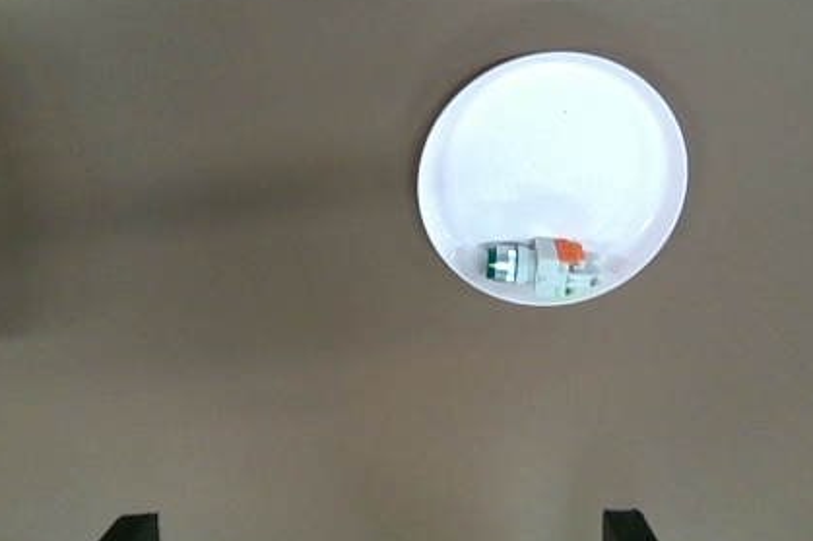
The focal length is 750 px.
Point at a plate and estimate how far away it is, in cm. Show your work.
Position in the image: (557, 144)
Endpoints: (418, 178), (685, 178)
Apparent size = 685 − 418 = 267 px
True size ≈ 18.6 cm
Depth = focal length × true size / apparent size = 750 × 18.6 / 267 = 52.2 cm
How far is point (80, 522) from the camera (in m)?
0.677
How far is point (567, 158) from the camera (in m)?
0.525
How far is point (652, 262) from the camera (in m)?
0.561
